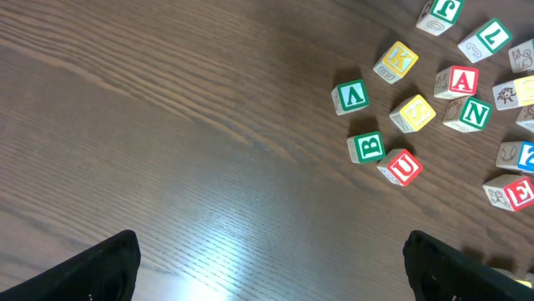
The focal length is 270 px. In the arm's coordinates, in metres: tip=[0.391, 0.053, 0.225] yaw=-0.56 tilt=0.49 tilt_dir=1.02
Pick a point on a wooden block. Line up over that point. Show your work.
Wooden block: at (397, 61)
Spot straight below the gripper: (268, 186)
Offset right in the image ≈ 0.140 m
Offset up in the image ≈ 0.141 m
Image right, in the arm's axes = (cos(yaw), sin(yaw)) = (cos(-0.56), sin(-0.56)) = (0.847, -0.531)
Image up, in the arm's axes = (-sin(yaw), cos(yaw)) = (0.531, 0.847)
Move = offset right * image right + offset up * image up = 0.140 * (0.847, -0.531) + 0.141 * (0.531, 0.847) = (0.193, 0.045) m
New position = tip + move = (0.391, 0.053) + (0.193, 0.045) = (0.584, 0.098) m
Distance to move = sqrt(0.193^2 + 0.045^2) = 0.198 m
Lined up before moving (within 0.02 m)? 0.198 >= 0.02, so no
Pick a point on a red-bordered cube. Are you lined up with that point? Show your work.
Red-bordered cube: at (399, 166)
Spot straight below the gripper: (268, 186)
Offset right in the image ≈ 0.142 m
Offset up in the image ≈ 0.025 m
Image right, in the arm's axes = (cos(yaw), sin(yaw)) = (cos(-0.56), sin(-0.56)) = (0.847, -0.531)
Image up, in the arm's axes = (-sin(yaw), cos(yaw)) = (0.531, 0.847)
Move = offset right * image right + offset up * image up = 0.142 * (0.847, -0.531) + 0.025 * (0.531, 0.847) = (0.134, -0.054) m
New position = tip + move = (0.391, 0.053) + (0.134, -0.054) = (0.525, -0.001) m
Distance to move = sqrt(0.134^2 + (-0.054)^2) = 0.144 m
Lined up (within 0.02 m)? 0.144 >= 0.02, so no
